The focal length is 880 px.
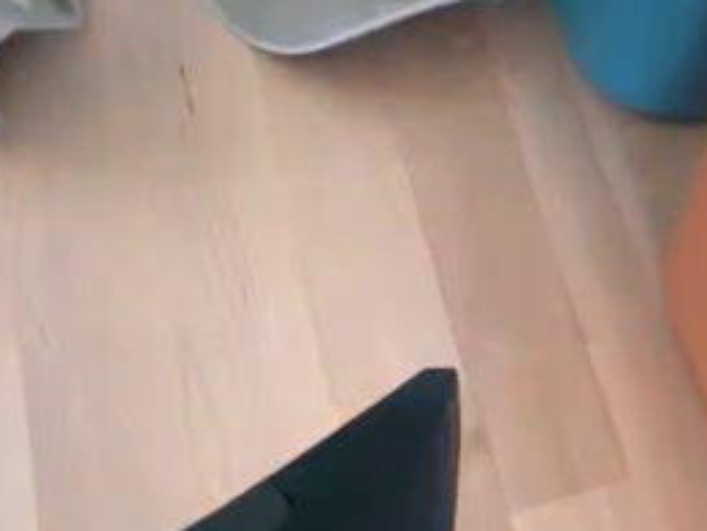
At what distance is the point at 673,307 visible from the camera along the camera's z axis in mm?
318

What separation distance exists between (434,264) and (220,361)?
0.083m

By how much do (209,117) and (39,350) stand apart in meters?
0.105

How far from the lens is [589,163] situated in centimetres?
35.4

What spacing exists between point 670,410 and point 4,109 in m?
0.266

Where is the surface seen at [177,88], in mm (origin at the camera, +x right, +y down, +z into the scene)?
(-64, -68, 360)

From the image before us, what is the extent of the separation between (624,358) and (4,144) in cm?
23.6

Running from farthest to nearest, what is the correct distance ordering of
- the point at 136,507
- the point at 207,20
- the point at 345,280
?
the point at 207,20
the point at 345,280
the point at 136,507

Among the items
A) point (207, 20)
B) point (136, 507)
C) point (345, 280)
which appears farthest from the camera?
point (207, 20)

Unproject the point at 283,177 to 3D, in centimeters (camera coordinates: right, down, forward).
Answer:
(-2.4, -3.3, 34.4)

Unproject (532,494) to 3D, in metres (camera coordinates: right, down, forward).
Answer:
(0.061, 0.078, 0.294)

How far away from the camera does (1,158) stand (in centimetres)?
34.3

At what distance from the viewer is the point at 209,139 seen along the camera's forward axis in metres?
0.350

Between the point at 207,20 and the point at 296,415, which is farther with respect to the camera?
the point at 207,20

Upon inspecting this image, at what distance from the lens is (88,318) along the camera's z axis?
317 millimetres

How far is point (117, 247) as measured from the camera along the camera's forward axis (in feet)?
1.080

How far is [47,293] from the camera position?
32.1 cm

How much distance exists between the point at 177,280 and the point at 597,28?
0.184 meters

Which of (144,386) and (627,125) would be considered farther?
(627,125)

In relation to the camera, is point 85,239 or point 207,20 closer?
point 85,239

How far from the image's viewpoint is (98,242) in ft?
1.082

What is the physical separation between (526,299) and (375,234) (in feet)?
0.202

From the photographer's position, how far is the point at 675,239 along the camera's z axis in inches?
12.23
